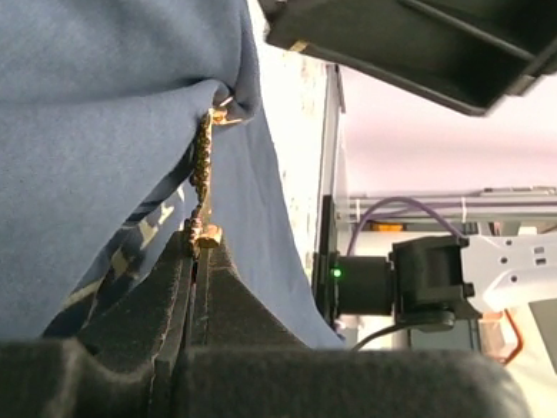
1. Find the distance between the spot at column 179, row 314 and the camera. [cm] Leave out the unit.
9.0
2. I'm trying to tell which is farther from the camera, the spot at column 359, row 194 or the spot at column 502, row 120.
spot at column 359, row 194
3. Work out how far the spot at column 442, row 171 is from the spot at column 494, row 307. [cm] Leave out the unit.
40.4
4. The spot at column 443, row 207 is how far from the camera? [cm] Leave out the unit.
89.9
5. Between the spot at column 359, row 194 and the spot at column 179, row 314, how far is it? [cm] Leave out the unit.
88.3
